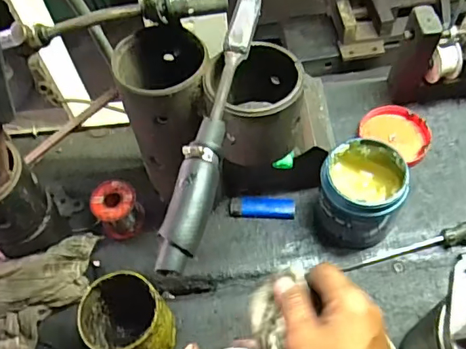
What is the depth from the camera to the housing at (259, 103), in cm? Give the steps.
Edge pixels: (253, 41), (253, 166)
Actual size across the line of sight ~ 11.6 cm
Size in pixels = 166 - 41 = 125 px
Focal length ~ 490 px
Depth = focal length * actual size / size in pixels = 490 * 11.6 / 125 = 45.5 cm
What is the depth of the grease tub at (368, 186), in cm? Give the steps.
Edge pixels: (362, 138), (362, 248)
Actual size across the line of sight ~ 12.4 cm
Size in pixels = 248 - 138 = 110 px
Depth = focal length * actual size / size in pixels = 490 * 12.4 / 110 = 55.2 cm
